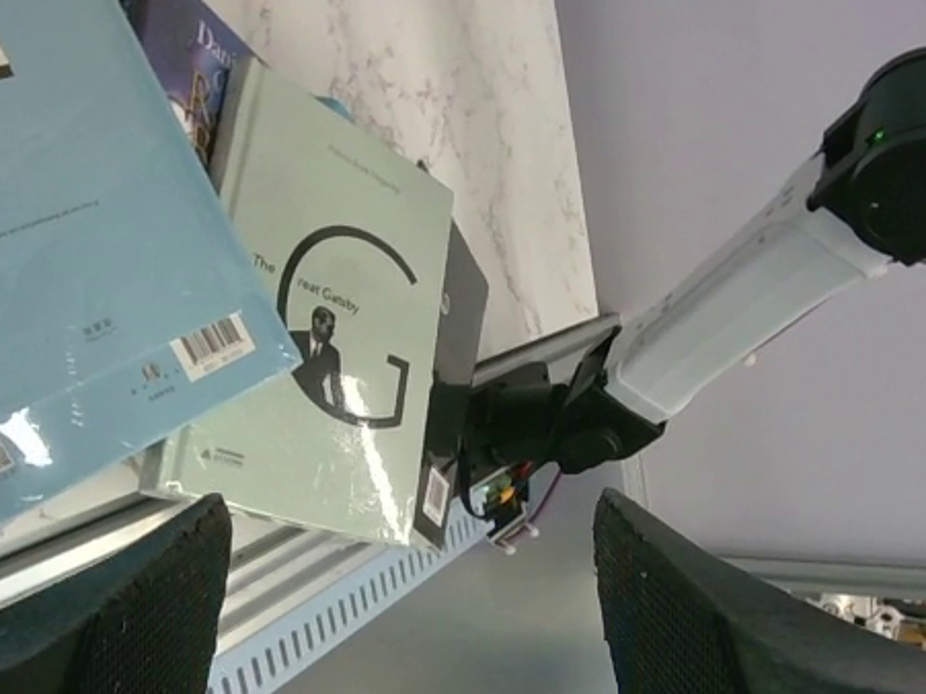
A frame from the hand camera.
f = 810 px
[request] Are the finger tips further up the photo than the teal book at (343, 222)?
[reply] no
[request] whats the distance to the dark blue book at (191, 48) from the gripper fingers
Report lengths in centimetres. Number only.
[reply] 31.0
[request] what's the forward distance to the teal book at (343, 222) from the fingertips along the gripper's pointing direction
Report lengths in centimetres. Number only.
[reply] 26.2
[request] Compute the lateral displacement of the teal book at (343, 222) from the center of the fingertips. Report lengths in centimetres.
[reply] left by 3.5
